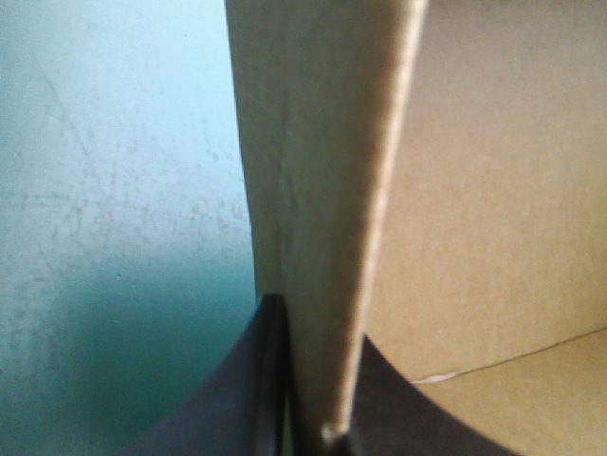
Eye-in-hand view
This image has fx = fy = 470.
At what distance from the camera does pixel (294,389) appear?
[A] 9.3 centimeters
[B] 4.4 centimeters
A
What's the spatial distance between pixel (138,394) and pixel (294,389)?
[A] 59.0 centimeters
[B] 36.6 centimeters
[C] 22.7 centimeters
C
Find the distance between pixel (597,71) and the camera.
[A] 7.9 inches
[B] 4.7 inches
A
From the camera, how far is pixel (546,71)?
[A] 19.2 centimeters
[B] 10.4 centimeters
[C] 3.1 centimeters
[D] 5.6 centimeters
A
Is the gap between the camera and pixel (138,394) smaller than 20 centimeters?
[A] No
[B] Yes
A
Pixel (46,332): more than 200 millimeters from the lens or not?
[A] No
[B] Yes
B
